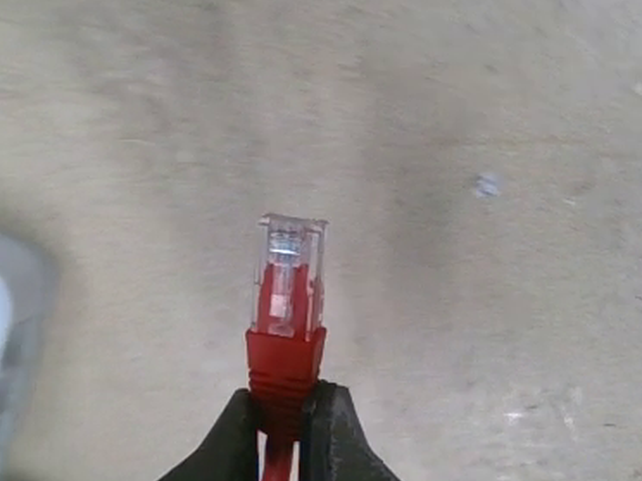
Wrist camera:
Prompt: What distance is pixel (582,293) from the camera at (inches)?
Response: around 6.9 in

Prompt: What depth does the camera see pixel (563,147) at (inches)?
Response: around 6.6 in

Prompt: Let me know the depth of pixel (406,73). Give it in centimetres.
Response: around 17.0 cm

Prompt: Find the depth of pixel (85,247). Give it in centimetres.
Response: around 19.3 cm

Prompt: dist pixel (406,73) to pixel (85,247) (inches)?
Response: around 3.6 in

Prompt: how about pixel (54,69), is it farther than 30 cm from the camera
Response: nope

